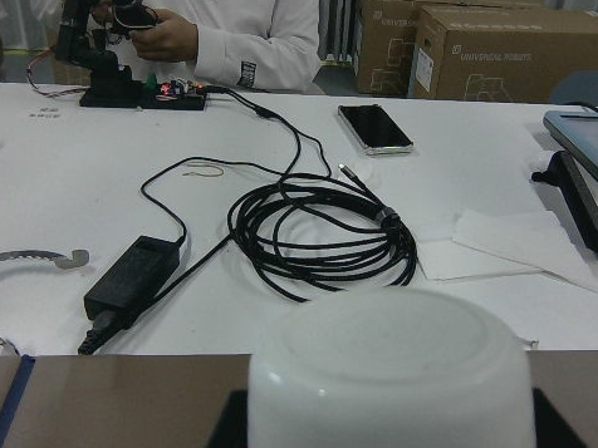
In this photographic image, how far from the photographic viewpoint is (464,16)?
8.058ft

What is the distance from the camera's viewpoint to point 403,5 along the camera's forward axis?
2633 millimetres

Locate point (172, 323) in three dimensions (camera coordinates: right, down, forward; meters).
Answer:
(-0.122, 0.096, 0.579)

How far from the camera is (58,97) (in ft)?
3.25

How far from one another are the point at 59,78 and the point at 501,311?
2.883 ft

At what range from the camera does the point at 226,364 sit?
443 mm

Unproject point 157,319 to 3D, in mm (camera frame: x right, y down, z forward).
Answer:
(-137, 93, 583)

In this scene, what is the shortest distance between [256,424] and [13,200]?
2.300ft

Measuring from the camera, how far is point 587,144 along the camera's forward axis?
0.86m

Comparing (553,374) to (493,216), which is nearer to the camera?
(553,374)

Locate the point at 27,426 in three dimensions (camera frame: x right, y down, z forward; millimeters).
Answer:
(-176, 131, 397)

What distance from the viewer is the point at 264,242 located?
67.5 cm

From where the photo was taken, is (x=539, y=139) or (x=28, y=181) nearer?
(x=28, y=181)

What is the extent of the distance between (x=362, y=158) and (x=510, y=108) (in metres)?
0.36

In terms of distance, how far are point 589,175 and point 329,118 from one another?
41.9 cm

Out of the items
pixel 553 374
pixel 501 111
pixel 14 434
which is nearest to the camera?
pixel 14 434

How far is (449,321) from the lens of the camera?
5.39 inches

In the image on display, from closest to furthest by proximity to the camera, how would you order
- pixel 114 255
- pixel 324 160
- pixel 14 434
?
pixel 14 434 → pixel 114 255 → pixel 324 160

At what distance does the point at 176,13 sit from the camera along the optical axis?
1.16m

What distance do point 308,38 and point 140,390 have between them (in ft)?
3.56

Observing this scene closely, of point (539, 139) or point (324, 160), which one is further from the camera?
point (539, 139)

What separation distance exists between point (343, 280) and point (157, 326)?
0.20 meters

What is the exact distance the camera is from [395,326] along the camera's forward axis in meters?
0.14
